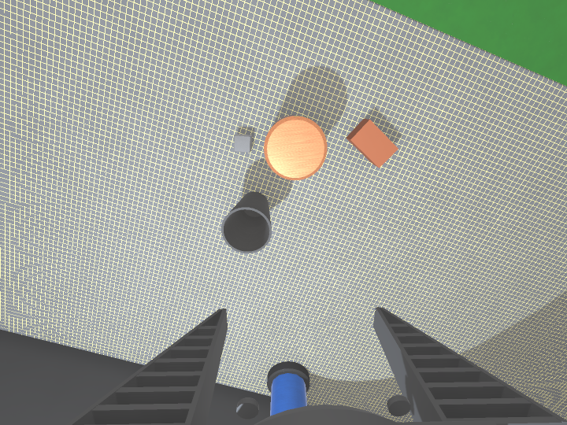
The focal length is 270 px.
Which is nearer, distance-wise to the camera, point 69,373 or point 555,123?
point 555,123

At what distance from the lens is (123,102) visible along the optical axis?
0.401 m

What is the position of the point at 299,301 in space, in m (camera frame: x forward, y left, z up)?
(0.522, -0.031, -0.168)

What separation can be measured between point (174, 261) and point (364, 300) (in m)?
0.359

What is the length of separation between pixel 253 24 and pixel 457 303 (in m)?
0.586

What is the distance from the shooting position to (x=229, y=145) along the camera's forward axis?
42.2 centimetres

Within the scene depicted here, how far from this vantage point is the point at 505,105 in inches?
15.81

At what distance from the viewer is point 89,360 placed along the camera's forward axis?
550 mm

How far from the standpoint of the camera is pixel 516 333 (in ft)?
1.796

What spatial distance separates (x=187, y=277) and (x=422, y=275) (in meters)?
0.430

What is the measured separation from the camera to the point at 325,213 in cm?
46.0

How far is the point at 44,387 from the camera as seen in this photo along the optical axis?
1.590 feet

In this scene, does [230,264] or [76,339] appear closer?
[230,264]

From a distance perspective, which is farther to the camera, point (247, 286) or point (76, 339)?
point (76, 339)

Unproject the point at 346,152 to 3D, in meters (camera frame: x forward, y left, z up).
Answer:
(0.425, -0.098, 0.093)

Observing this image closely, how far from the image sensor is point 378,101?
40.0 centimetres
